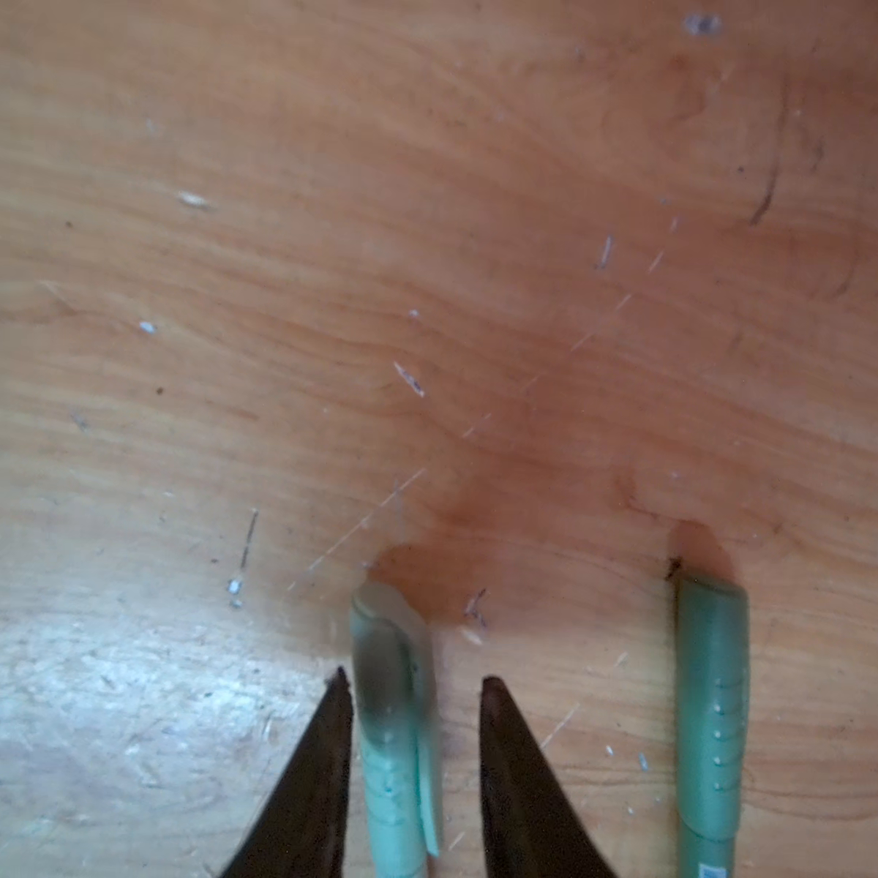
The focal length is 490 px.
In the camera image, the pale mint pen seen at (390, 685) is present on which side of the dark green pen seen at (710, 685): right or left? left
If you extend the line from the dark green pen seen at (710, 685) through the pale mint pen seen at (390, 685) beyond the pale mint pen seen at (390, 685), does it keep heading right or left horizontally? left
